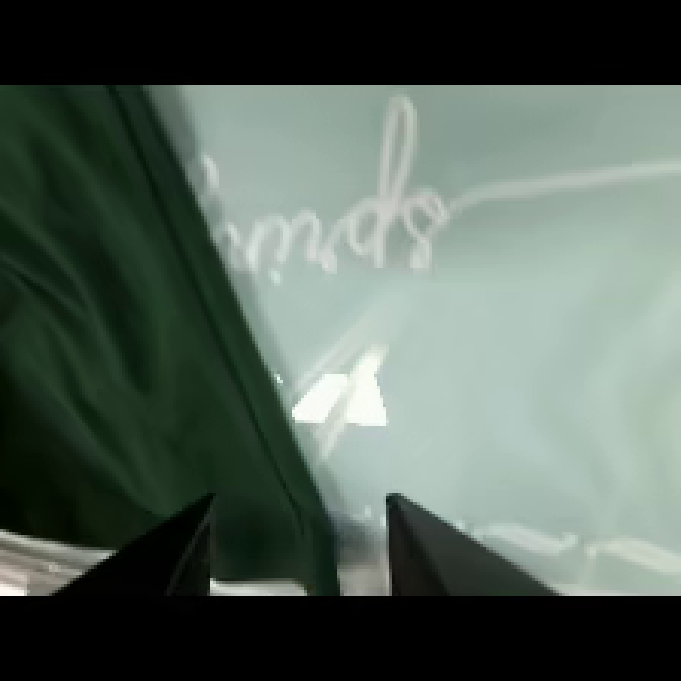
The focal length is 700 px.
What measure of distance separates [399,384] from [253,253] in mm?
66

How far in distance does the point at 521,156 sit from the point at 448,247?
0.032 meters

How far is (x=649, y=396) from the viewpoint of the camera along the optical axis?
192 millimetres

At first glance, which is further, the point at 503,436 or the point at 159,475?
the point at 159,475

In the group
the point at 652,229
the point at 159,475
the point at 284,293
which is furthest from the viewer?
the point at 159,475

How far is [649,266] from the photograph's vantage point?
0.566ft

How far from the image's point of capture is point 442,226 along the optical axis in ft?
0.636

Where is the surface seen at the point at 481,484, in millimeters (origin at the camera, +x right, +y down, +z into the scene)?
(64, 37, 241)

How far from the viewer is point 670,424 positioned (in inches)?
7.61

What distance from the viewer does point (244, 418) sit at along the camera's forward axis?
0.941 feet

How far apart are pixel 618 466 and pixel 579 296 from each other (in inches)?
2.28

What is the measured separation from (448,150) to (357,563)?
18.5cm

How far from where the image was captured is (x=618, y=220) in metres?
0.170

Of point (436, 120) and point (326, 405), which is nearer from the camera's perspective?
point (436, 120)

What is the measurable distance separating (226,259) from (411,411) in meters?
0.083

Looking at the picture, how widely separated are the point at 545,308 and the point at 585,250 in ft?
0.065

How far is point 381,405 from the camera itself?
24.4 cm

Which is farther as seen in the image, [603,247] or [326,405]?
[326,405]

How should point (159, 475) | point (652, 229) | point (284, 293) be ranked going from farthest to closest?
point (159, 475) > point (284, 293) > point (652, 229)

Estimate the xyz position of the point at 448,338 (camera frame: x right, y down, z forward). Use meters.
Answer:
(0.047, -0.012, 0.214)

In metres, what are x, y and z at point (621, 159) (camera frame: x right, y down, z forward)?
(0.076, -0.051, 0.163)

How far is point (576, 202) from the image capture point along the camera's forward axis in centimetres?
17.3

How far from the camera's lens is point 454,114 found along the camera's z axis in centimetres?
17.6
